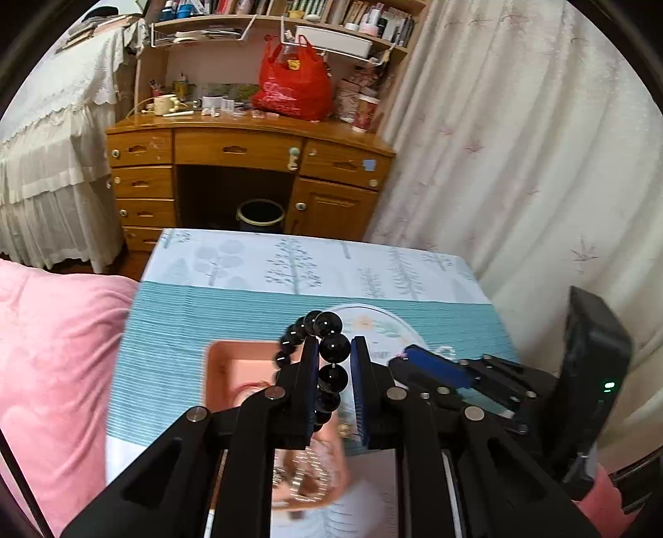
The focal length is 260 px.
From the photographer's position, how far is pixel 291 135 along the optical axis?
77.2 cm

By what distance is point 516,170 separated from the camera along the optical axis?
0.42 metres

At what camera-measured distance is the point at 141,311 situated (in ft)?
0.91

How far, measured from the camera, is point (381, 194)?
98.5 centimetres

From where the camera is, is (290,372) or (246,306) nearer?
(290,372)

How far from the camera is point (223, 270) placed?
1.198 feet

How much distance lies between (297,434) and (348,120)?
4.220 feet

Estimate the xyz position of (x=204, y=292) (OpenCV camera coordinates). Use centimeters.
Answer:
(-17.6, 1.7, 32.8)

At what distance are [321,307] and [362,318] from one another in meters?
0.06

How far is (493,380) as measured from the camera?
0.494 feet

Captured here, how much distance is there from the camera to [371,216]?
1066mm

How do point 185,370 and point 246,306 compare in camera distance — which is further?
point 246,306

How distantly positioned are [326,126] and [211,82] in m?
0.72

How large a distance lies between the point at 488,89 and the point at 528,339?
61.9 centimetres

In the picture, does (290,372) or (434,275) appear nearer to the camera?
(290,372)

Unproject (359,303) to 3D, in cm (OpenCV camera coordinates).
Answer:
(4.6, 3.5, 38.9)

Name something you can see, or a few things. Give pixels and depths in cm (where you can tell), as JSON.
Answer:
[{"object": "black bead bracelet", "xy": [327, 351]}, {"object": "pink tray", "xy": [226, 364], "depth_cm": 26.7}]

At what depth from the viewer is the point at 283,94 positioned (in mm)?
768
